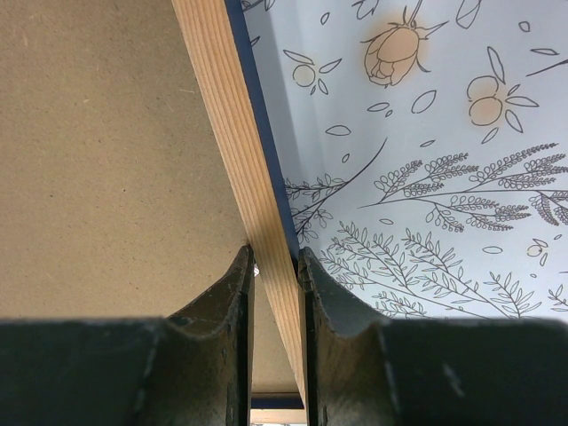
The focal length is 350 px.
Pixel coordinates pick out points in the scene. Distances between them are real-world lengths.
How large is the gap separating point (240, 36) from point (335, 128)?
0.150 ft

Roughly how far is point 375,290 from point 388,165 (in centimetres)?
6.5

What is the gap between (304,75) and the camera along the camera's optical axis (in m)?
0.122

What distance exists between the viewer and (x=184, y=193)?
0.477 ft

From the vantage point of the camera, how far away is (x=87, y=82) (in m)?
0.127

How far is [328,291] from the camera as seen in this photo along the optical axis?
9.6cm

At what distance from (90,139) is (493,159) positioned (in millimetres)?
156

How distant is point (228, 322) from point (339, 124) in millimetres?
85

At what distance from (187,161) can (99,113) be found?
1.47 inches

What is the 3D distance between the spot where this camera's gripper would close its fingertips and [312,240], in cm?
1.8

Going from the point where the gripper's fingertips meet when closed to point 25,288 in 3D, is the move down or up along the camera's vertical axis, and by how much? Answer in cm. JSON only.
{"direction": "down", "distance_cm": 2.3}

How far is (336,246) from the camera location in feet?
0.514

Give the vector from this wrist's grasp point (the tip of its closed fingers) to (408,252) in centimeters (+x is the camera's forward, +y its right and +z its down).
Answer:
(0.4, 5.8, -0.1)

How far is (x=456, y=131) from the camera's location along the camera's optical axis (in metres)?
0.125

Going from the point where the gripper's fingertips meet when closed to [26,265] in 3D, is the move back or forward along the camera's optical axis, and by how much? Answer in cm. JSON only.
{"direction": "forward", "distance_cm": 3.0}

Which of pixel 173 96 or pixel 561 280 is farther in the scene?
pixel 561 280

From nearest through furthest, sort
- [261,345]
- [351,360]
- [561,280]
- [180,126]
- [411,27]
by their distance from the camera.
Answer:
[351,360] → [411,27] → [180,126] → [561,280] → [261,345]

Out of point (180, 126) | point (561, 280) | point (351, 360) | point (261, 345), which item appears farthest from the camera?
point (261, 345)

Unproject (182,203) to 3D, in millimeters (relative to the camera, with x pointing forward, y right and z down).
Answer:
(148, -43, -5)

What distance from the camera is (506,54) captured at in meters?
0.110

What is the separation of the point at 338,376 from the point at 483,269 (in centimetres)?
12.1

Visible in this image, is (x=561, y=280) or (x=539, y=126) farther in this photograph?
(x=561, y=280)

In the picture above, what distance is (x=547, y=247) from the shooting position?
0.143m

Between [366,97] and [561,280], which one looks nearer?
[366,97]

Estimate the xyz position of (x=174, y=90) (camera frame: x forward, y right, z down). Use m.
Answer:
(0.125, -0.039, -0.044)

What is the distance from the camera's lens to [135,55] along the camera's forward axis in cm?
12.0

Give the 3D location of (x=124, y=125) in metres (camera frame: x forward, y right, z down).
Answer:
(0.134, -0.061, -0.034)
